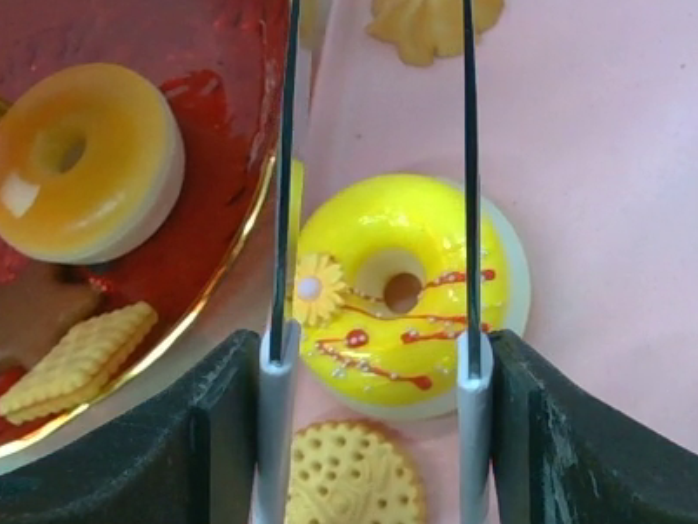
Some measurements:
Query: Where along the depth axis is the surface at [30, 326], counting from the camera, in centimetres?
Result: The camera is separated from the surface at [30, 326] by 25 cm.
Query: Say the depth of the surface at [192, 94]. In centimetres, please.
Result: From the viewpoint of this photo, the surface at [192, 94] is 27 cm away.
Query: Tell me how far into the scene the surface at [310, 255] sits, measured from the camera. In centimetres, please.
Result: The distance between the lens and the surface at [310, 255] is 20 cm.
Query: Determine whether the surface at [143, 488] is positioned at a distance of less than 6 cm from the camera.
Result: no
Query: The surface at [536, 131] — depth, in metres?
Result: The surface at [536, 131] is at a depth of 0.22 m.
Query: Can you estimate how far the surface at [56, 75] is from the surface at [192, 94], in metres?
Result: The segment joining the surface at [192, 94] and the surface at [56, 75] has a length of 0.04 m.
